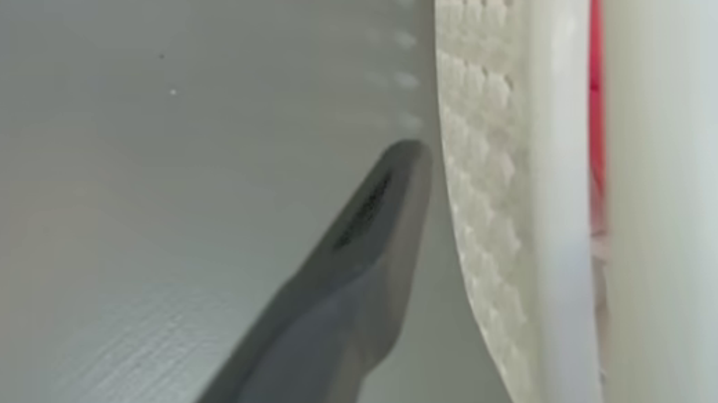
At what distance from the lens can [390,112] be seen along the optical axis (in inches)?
7.72

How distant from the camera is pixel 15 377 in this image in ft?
0.65

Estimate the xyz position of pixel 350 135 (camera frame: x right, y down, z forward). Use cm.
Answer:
(-0.2, -1.9, 19.6)

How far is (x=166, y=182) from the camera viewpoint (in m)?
0.19

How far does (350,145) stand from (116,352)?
81mm

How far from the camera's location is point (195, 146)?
188 mm

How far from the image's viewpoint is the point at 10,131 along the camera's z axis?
0.18 metres

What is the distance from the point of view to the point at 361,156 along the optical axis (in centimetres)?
19.9

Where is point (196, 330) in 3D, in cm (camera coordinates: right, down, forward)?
(-4.2, 3.4, 20.5)

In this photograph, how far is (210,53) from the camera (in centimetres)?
18.2

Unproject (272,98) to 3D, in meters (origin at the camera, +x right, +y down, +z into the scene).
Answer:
(-0.022, -0.028, 0.188)

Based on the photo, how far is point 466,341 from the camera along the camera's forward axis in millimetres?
229

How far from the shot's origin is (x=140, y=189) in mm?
189
